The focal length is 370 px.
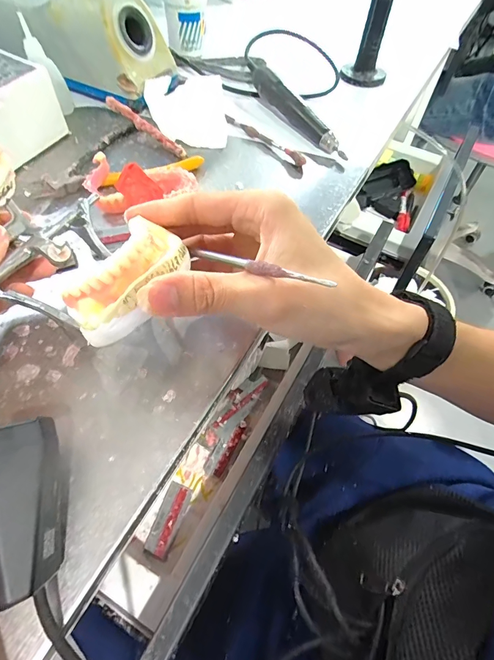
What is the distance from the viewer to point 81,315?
0.185 m

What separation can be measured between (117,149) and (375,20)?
34.5 cm

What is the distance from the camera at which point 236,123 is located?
1.341 feet

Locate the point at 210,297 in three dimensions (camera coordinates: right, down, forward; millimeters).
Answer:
(-17, -15, 169)

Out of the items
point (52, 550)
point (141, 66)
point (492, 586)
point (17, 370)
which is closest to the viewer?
point (52, 550)

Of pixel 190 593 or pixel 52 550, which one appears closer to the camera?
pixel 52 550

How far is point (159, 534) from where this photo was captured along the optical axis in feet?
1.071

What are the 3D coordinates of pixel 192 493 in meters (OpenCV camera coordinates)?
(-0.052, 0.156, 0.351)

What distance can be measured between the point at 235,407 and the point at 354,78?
0.454m

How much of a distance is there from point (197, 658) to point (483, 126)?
130.6cm

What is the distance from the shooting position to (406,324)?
201 millimetres

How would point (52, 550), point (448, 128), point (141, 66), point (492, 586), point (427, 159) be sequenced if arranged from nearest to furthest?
point (52, 550), point (492, 586), point (141, 66), point (427, 159), point (448, 128)

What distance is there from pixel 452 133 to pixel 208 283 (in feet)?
4.117

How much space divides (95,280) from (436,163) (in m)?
0.695

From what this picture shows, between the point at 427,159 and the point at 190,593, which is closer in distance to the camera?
the point at 190,593

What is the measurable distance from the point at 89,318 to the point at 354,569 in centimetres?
33.8

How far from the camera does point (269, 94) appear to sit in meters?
0.426

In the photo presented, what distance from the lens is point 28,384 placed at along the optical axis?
0.721ft

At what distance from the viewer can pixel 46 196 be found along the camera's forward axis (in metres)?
0.314

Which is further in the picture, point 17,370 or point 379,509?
point 379,509

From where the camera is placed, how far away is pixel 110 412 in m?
0.214

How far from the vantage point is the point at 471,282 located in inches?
63.79

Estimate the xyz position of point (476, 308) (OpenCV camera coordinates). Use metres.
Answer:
(0.922, -0.087, 1.474)
